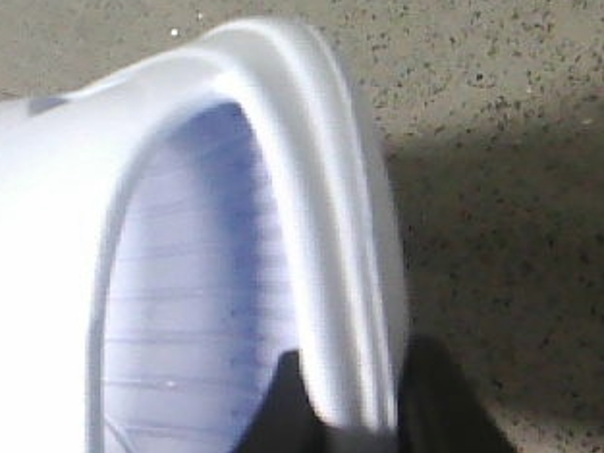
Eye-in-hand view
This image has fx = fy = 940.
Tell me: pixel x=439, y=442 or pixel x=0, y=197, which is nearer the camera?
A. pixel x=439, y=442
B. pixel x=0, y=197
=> A
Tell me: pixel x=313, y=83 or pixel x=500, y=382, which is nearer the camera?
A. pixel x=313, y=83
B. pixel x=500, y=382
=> A
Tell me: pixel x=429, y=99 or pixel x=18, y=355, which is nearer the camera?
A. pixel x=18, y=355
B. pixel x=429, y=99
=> A
